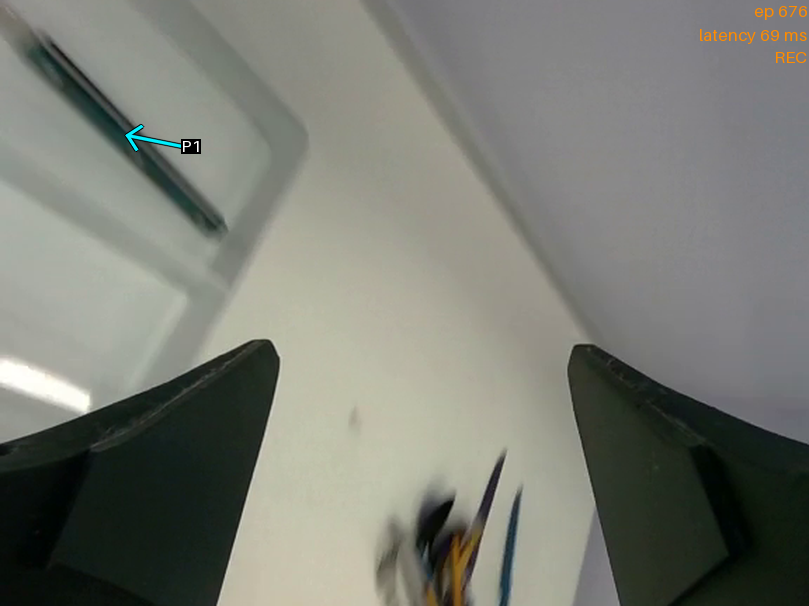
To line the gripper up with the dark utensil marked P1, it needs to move 146 millimeters left.
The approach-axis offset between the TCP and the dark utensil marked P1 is 139 millimeters.
